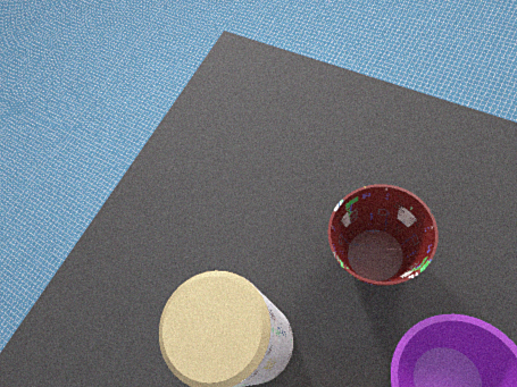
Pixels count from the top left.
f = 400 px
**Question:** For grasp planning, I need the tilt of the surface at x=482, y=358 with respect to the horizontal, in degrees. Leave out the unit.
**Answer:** 57

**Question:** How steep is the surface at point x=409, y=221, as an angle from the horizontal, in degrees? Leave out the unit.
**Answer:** 78

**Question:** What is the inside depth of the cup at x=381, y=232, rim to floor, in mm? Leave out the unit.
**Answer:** 61

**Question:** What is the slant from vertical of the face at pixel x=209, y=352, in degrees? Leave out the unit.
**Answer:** 90

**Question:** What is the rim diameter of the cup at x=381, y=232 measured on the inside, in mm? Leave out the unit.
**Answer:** 71

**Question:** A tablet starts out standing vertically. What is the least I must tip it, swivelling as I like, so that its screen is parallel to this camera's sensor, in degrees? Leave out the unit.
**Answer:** 64

